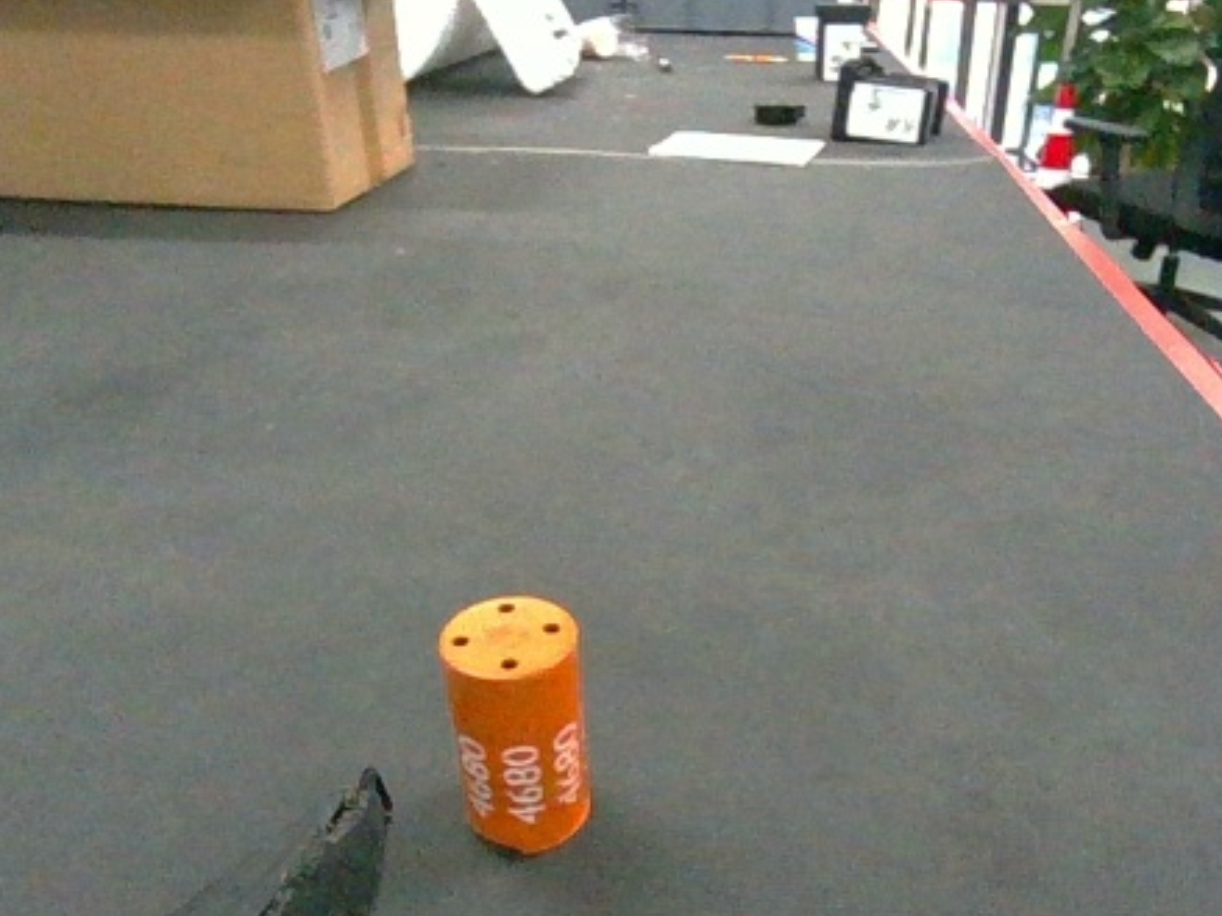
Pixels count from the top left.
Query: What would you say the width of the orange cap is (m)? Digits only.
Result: 0.042
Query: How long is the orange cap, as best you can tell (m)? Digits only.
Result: 0.090
